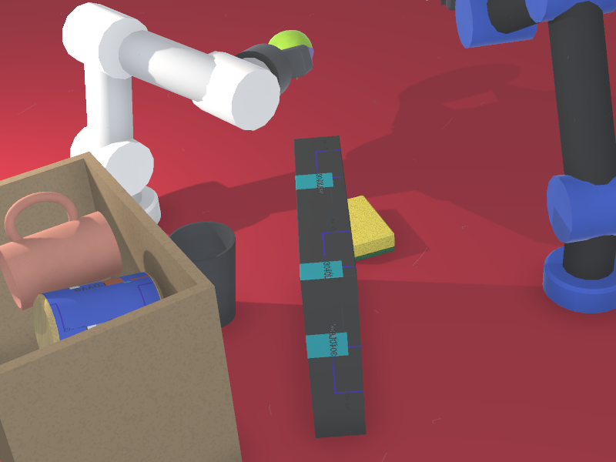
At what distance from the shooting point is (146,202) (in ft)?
4.363

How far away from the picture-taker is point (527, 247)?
1.240m

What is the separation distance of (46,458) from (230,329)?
0.344m

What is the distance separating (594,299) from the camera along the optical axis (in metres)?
1.109

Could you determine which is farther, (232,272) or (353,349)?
(232,272)

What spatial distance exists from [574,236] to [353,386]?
12.03 inches

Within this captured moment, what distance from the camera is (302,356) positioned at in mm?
1101

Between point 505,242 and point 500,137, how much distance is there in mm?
273

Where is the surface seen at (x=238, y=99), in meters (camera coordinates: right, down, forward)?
(-0.081, -0.153, 1.157)

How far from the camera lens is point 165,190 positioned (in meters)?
1.419

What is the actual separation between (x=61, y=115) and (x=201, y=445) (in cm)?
87.2

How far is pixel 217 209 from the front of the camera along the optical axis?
1.367m

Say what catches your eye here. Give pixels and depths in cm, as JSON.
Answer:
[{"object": "mug", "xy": [57, 252], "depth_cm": 93.2}]

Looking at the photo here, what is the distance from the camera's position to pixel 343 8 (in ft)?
6.393

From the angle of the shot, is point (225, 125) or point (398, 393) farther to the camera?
point (225, 125)

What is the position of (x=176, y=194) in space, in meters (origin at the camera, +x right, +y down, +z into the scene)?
(-0.187, -0.052, 1.408)

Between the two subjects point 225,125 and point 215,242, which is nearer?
point 215,242

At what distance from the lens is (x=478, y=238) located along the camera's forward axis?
1265mm
